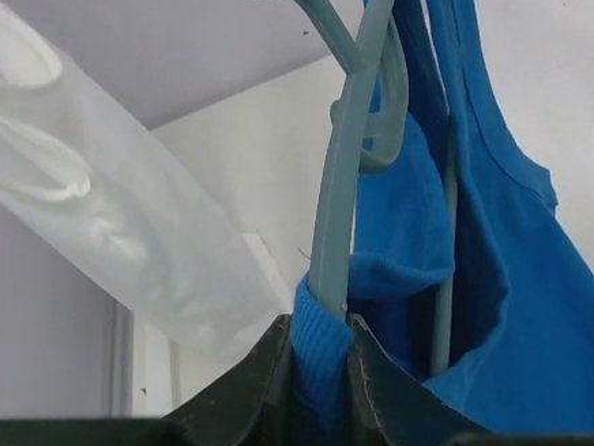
Which of the point at (387, 138) and the point at (55, 292) is at the front, depth-wise?
Answer: The point at (387, 138), it seems.
From the camera, how far is the point at (66, 332) in mm?
Answer: Looks like 604mm.
Farther one, the point at (165, 405) or the point at (98, 302)?
Answer: My answer is the point at (98, 302).
what is distance of the point at (37, 64) to the camera
Report lengths in mm.
Answer: That's 363mm.
Depth of the point at (583, 12) from the viewer in mm?
Answer: Depth: 593mm.
distance from the point at (98, 302) to the point at (66, 332) in mm?
Answer: Straight line: 74mm.
